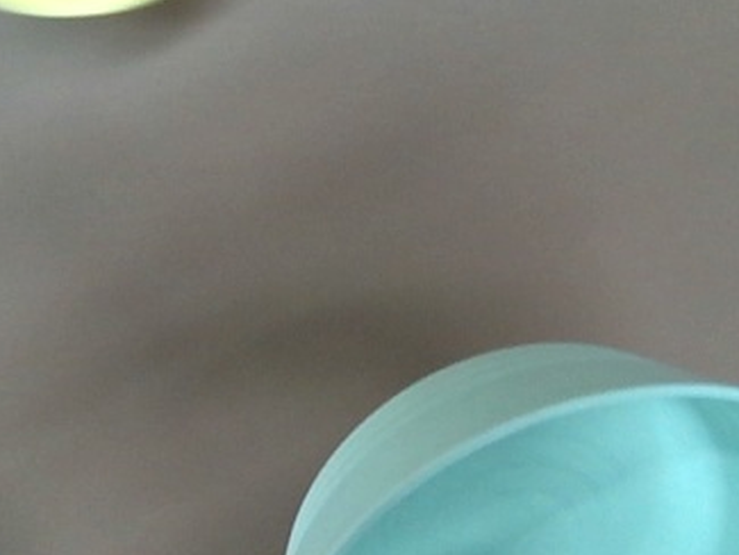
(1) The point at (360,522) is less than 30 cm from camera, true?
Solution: Yep.
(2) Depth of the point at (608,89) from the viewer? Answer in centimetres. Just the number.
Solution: 30.5
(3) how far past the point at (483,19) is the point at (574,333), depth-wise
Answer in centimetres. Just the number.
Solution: 4.5
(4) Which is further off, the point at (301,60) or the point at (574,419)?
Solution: point at (301,60)
